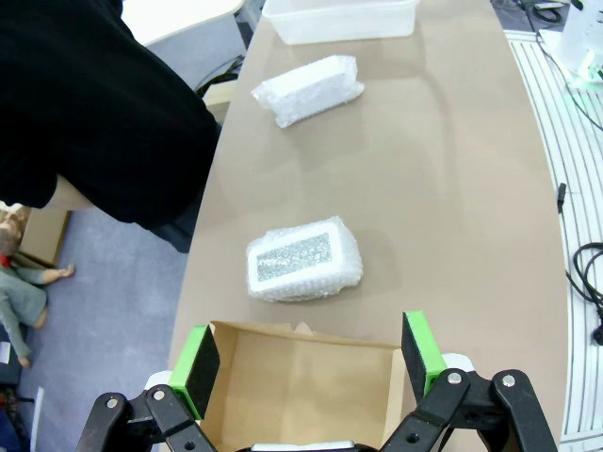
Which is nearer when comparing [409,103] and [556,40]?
[409,103]

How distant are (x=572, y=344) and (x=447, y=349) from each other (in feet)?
0.96

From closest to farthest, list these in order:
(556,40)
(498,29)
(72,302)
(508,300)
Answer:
(508,300)
(498,29)
(556,40)
(72,302)

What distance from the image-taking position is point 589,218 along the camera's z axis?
513mm

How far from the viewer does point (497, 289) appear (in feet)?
1.35

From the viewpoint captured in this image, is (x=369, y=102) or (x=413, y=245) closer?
(x=413, y=245)

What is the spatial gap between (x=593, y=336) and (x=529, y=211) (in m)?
0.29

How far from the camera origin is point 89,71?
428 millimetres

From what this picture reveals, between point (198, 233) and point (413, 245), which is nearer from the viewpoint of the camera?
point (413, 245)

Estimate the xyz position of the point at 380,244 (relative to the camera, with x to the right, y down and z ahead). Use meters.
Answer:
(0.107, 0.018, 0.483)

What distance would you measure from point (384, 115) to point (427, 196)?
172 mm

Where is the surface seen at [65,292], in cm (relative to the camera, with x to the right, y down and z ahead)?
(-165.7, 41.9, 193.2)

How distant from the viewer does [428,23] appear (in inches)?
24.71

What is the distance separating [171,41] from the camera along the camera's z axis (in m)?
2.51

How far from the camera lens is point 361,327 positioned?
0.45 meters

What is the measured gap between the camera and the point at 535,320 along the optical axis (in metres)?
0.38

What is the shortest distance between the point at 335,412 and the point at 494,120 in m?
0.52

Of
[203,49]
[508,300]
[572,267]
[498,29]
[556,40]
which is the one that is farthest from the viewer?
[203,49]

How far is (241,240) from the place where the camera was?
1.795 feet

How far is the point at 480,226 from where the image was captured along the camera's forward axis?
450 mm

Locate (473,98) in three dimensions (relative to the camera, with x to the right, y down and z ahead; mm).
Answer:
(299, -238, 528)

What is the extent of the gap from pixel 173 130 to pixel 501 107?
0.61 metres

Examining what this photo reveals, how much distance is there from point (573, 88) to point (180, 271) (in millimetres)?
1822
